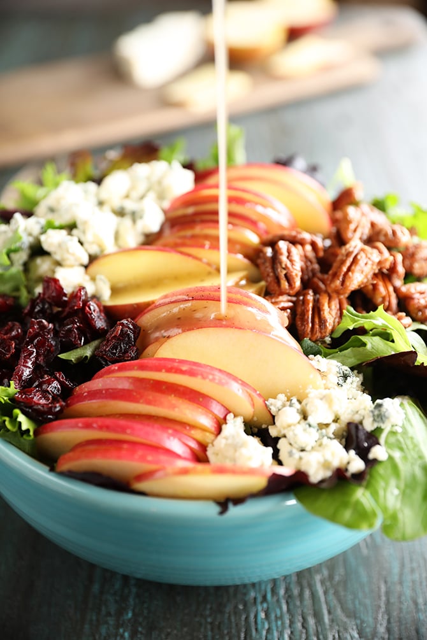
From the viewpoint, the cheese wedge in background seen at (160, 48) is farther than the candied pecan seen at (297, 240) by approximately 0.347 m.
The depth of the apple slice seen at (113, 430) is 0.392 m.
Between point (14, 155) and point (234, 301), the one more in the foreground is point (234, 301).
